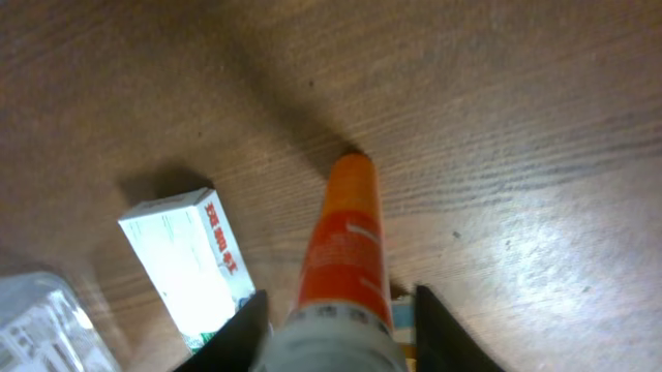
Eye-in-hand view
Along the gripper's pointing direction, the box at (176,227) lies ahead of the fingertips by 8.7 cm.
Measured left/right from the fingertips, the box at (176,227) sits 8.5 cm left.
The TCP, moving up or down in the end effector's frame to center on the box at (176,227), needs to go 2.8 cm down.
